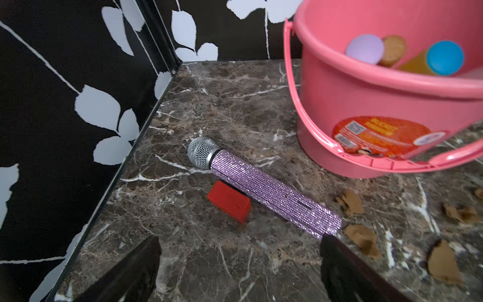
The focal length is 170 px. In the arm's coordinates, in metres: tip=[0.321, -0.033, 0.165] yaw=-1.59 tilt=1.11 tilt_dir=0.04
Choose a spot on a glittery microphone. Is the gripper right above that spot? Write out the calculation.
Glittery microphone: at (314, 218)
Where the gripper would land: (251, 263)
Gap right in the image ≈ 0.078 m
Gap up in the image ≈ 0.039 m
Image right, in the arm's axes = (cos(yaw), sin(yaw)) = (cos(-1.59), sin(-1.59)) = (-0.019, -1.000)
Image up, in the arm's axes = (-sin(yaw), cos(yaw)) = (1.000, -0.019)
Move = gap right × image right + gap up × image up = 0.078 × (-0.019, -1.000) + 0.039 × (1.000, -0.019) = (0.038, -0.079) m
Target = tip + move = (0.321, -0.033) + (0.038, -0.079) = (0.359, -0.112) m
Length of the move = √(0.038² + (-0.079)²) = 0.088 m
Lined up (within 0.02 m)? 0.088 ≥ 0.02, so no
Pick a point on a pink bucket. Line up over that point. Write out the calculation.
Pink bucket: at (383, 112)
Where the gripper would land: (251, 263)
Gap right in the image ≈ 0.123 m
Gap up in the image ≈ 0.089 m
Image right, in the arm's axes = (cos(yaw), sin(yaw)) = (cos(-1.59), sin(-1.59)) = (-0.019, -1.000)
Image up, in the arm's axes = (-sin(yaw), cos(yaw)) = (1.000, -0.019)
Move = gap right × image right + gap up × image up = 0.123 × (-0.019, -1.000) + 0.089 × (1.000, -0.019) = (0.087, -0.125) m
Target = tip + move = (0.321, -0.033) + (0.087, -0.125) = (0.408, -0.158) m
Length of the move = √(0.087² + (-0.125)²) = 0.152 m
Lined up already (within 0.02 m)? 0.152 ≥ 0.02, so no
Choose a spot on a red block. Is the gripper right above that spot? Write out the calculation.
Red block: at (224, 196)
Where the gripper would land: (251, 263)
Gap right in the image ≈ -0.033 m
Gap up in the image ≈ 0.072 m
Image right, in the arm's axes = (cos(yaw), sin(yaw)) = (cos(-1.59), sin(-1.59)) = (-0.019, -1.000)
Image up, in the arm's axes = (-sin(yaw), cos(yaw)) = (1.000, -0.019)
Move = gap right × image right + gap up × image up = -0.033 × (-0.019, -1.000) + 0.072 × (1.000, -0.019) = (0.073, 0.032) m
Target = tip + move = (0.321, -0.033) + (0.073, 0.032) = (0.394, -0.001) m
Length of the move = √(0.073² + 0.032²) = 0.080 m
Lined up (within 0.02 m)? 0.080 ≥ 0.02, so no
